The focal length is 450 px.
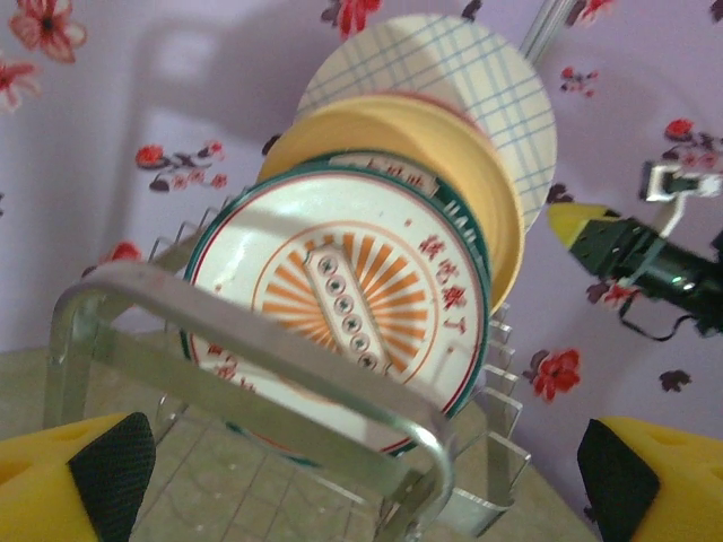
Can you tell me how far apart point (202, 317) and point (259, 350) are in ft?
0.091

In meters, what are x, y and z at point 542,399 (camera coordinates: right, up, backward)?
(0.334, -0.237, -0.815)

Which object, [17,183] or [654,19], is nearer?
[17,183]

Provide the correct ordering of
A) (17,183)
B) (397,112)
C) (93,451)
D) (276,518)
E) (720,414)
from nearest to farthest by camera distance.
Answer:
(93,451)
(397,112)
(17,183)
(276,518)
(720,414)

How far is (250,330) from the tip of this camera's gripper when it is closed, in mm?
107

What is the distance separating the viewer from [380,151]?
29.9 centimetres

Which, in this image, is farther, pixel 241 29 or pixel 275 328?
pixel 241 29

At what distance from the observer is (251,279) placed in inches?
10.45

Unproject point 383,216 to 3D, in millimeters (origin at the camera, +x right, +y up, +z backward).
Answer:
(13, 32, -258)

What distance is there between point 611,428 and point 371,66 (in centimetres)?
40.1

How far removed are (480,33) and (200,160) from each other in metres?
0.370

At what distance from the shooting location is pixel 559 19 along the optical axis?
0.736 m

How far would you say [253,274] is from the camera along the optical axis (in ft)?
0.870

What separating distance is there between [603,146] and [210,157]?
1.994 ft

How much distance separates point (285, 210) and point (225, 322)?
0.090m

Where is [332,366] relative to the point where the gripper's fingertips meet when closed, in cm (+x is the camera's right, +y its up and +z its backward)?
(-1.4, -1.1, -9.6)

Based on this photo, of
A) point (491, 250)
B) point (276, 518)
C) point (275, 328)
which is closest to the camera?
point (275, 328)

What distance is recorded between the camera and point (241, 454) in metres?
0.567

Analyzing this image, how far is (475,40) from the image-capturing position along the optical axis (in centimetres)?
38.8

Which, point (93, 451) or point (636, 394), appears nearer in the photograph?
point (93, 451)

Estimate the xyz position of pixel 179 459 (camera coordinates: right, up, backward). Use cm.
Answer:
(-21.7, -22.4, -52.3)

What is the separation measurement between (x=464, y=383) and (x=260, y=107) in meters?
0.460

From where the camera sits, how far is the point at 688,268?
42.1cm

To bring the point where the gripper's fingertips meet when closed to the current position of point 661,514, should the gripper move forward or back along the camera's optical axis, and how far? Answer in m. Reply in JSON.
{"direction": "back", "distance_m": 0.026}

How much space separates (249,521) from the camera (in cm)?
51.2

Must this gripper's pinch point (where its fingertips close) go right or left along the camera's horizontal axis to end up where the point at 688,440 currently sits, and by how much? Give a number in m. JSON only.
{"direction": "right", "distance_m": 0.055}

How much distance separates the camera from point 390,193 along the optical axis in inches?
9.95
